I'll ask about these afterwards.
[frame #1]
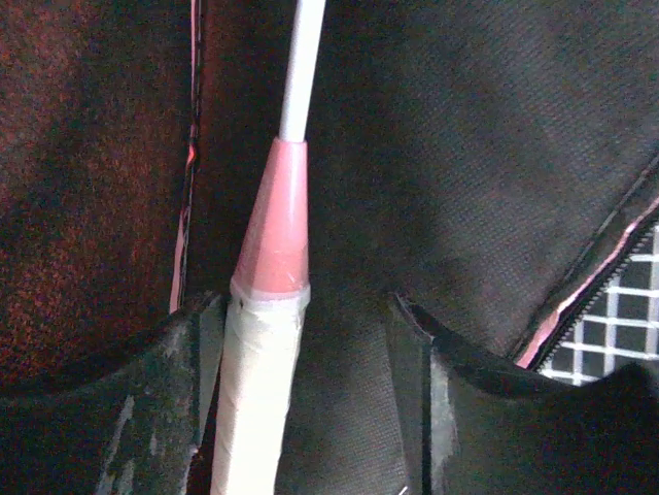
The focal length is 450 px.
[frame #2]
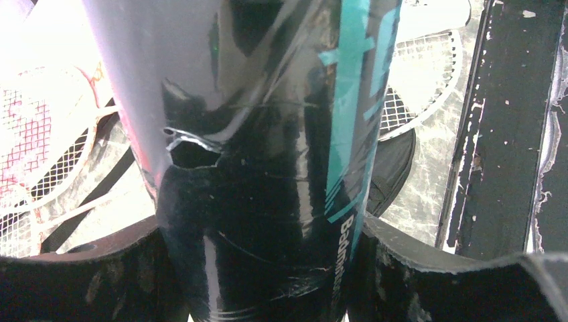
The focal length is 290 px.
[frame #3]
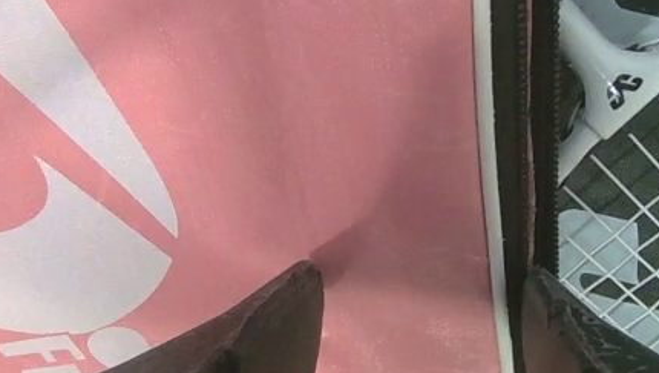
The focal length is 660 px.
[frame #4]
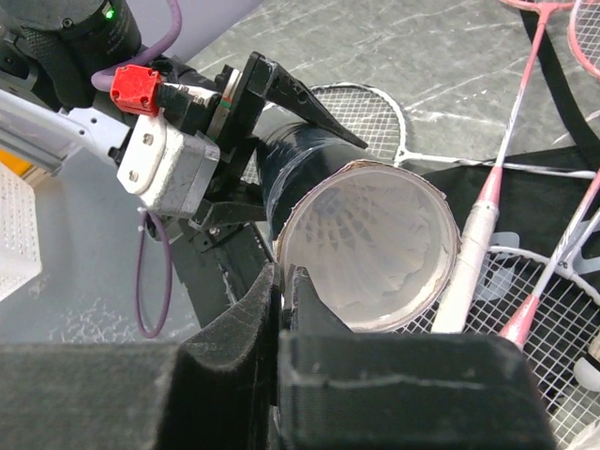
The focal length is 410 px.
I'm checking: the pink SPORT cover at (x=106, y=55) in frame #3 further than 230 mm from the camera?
No.
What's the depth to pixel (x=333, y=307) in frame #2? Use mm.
Approximately 95 mm.
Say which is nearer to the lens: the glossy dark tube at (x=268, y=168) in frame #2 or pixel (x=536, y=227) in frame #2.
The glossy dark tube at (x=268, y=168) in frame #2.
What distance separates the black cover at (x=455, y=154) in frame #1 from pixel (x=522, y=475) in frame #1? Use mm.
Approximately 110 mm.
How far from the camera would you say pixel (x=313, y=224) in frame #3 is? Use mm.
Approximately 149 mm.
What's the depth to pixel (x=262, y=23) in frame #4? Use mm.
Approximately 677 mm.
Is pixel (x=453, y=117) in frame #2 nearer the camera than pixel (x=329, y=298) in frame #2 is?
No.
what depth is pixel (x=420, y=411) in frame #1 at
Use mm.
Approximately 96 mm.
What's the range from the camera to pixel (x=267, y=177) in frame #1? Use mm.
Approximately 122 mm.
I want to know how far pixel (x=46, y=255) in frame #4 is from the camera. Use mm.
Approximately 690 mm.
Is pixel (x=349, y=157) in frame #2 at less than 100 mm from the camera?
Yes.
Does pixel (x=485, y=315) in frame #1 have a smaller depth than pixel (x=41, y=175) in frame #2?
Yes.
